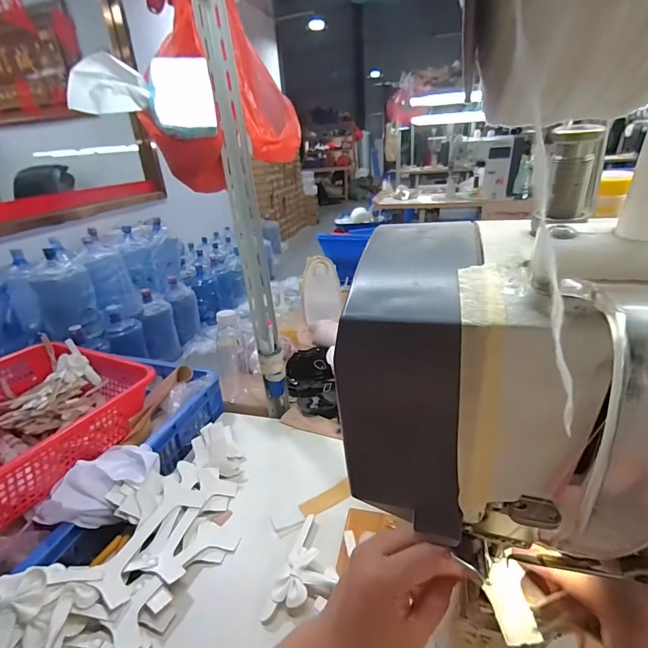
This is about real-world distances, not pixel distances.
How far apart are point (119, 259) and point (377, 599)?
226.6 cm

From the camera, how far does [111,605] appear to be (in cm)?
41.9

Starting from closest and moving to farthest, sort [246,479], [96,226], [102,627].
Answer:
1. [102,627]
2. [246,479]
3. [96,226]

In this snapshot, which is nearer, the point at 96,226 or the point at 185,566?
the point at 185,566

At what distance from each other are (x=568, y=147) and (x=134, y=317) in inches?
89.83

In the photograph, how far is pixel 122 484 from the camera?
1.748 ft

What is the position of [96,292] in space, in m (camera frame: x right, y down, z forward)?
(-1.150, -0.159, 1.920)

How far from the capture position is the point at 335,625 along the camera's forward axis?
0.27 meters

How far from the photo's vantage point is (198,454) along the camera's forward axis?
61.8 cm

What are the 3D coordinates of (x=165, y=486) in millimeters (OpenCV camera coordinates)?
(-232, 237, 558)

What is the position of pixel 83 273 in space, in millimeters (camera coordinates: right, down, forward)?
(-1202, -253, 1902)

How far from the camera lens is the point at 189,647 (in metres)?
0.41

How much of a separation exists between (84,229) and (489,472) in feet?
8.47

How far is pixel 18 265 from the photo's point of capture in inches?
73.26

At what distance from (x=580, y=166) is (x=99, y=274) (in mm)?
2266

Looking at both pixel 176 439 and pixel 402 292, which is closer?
pixel 402 292

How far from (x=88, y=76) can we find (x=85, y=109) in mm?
46

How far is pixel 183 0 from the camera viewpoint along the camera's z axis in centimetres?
49.0

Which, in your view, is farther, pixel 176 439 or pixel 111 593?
pixel 176 439

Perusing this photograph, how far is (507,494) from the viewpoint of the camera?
171mm

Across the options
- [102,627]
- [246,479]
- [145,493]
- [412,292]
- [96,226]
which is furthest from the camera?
[96,226]

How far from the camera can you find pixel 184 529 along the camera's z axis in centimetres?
51.7

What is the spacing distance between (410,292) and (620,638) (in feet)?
0.78
